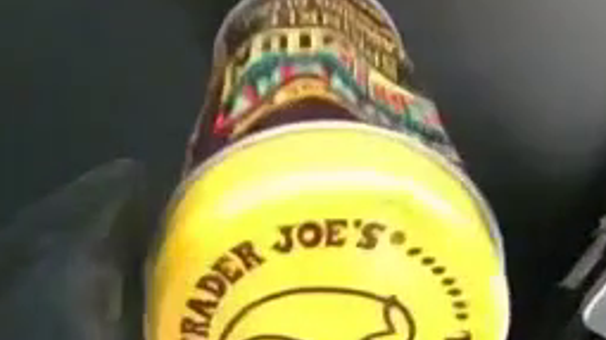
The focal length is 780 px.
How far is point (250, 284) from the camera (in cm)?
9.6
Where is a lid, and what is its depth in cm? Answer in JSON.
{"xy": [329, 303], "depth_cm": 9.6}
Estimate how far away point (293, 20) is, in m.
0.16
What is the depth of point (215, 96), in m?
0.14
